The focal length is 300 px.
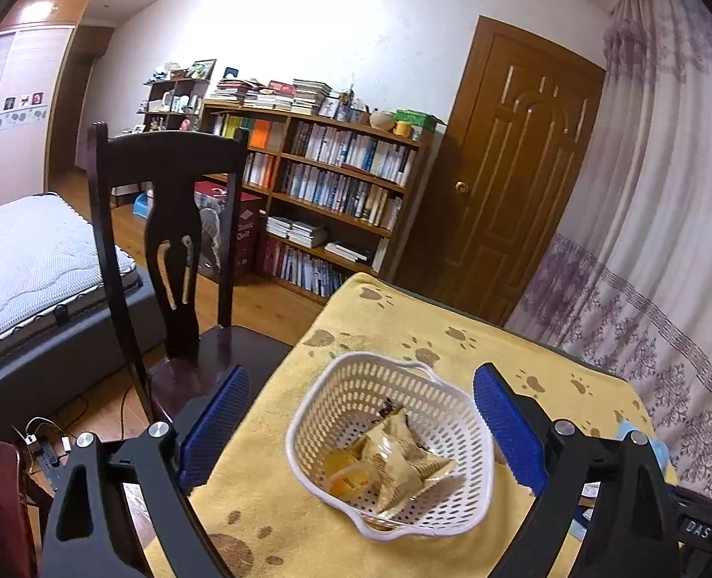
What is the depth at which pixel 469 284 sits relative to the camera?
178.5 centimetres

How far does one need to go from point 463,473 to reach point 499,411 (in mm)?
190

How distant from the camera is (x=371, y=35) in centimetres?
141.8

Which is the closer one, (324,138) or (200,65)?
(324,138)

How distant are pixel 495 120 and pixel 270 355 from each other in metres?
1.68

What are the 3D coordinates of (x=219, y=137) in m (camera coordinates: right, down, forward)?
(-0.310, -0.342, 0.563)

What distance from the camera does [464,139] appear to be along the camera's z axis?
149.5 centimetres

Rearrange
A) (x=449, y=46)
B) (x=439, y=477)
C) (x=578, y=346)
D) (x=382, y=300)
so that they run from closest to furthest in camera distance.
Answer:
(x=439, y=477) < (x=382, y=300) < (x=578, y=346) < (x=449, y=46)

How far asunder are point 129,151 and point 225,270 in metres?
0.43

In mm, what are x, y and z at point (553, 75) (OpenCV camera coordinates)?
(1186, -1282, 1137)

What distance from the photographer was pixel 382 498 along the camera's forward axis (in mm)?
199

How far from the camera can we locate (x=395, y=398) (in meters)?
0.30

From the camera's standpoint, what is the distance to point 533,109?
128.0 centimetres

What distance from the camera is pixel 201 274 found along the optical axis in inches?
70.26

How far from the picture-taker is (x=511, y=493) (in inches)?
9.84

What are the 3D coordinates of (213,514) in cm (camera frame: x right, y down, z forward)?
(-10.6, 16.7, 15.4)

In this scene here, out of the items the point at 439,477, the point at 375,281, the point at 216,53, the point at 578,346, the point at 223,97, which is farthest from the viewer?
the point at 216,53

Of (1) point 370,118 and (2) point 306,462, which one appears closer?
(2) point 306,462

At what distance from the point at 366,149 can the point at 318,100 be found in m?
0.43

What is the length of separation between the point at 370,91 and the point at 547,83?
1.12m

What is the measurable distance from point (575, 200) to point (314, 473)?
163.6 centimetres

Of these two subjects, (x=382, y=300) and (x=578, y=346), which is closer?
(x=382, y=300)

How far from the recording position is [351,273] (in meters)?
1.84
